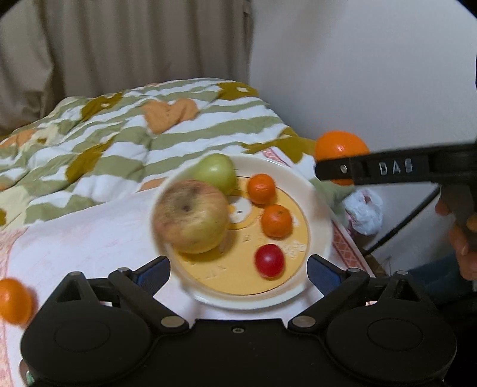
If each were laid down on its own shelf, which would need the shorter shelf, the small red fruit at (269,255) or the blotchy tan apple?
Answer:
the small red fruit
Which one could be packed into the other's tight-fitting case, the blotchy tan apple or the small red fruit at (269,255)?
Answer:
the small red fruit
